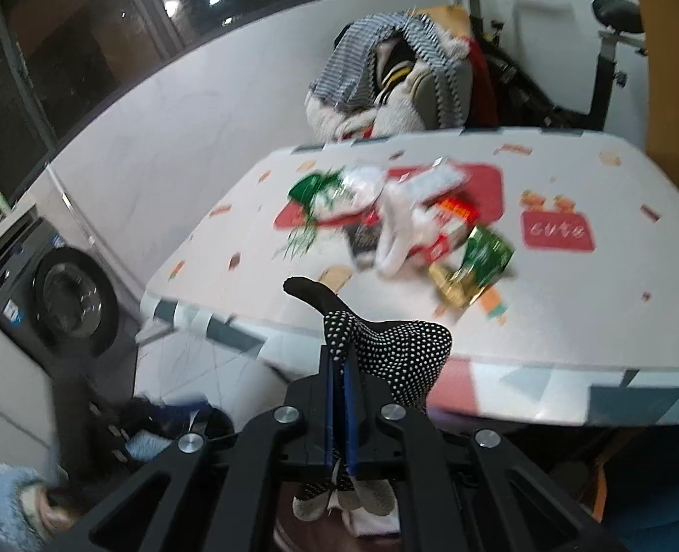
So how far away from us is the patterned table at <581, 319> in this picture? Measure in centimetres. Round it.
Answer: 21
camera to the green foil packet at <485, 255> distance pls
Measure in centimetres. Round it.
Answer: 27
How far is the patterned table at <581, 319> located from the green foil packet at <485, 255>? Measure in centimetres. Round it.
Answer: 12
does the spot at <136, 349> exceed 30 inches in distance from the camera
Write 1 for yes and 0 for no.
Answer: 1
